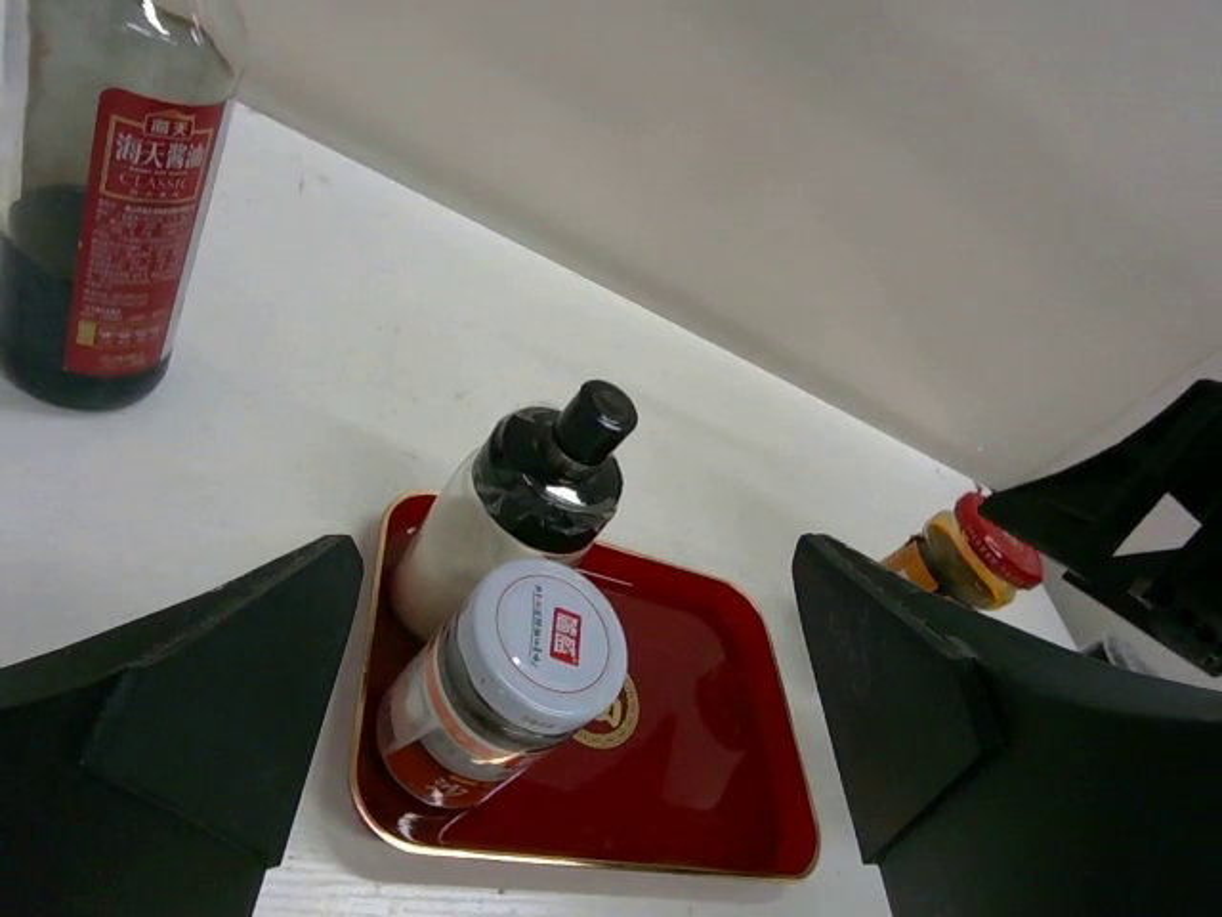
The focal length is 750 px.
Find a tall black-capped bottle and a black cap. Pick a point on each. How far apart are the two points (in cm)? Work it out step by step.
Tall black-capped bottle: at (537, 491), depth ≈ 27.2 cm
Black cap: at (596, 421), depth ≈ 26.3 cm
Gap across the image ≈ 3.3 cm
Depth gap = 27.2 - 26.3 = 0.9 cm
Total distance = √(gap across the image² + depth gap²) = √(3.3² + 0.9²) = 3.4 cm
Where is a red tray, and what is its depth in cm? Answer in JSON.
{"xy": [684, 782], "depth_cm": 36.7}
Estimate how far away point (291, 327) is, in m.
0.414
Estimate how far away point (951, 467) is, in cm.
89.1
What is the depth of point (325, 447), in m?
0.376
